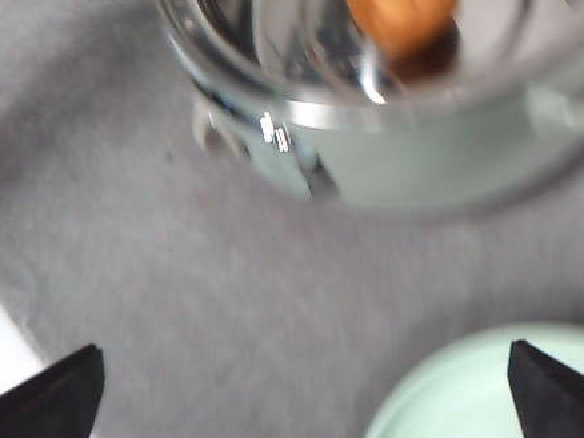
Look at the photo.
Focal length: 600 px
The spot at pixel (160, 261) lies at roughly 39.7 cm from the camera.
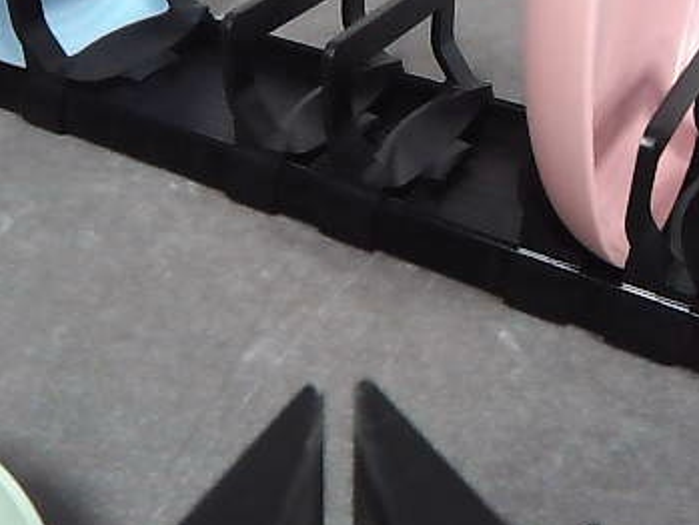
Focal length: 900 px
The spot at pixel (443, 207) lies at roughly 37.1 cm from the camera.
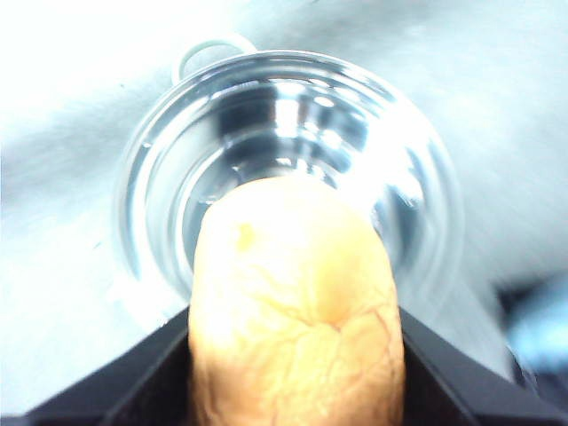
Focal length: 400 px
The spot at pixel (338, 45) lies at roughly 47.2 cm from the camera.
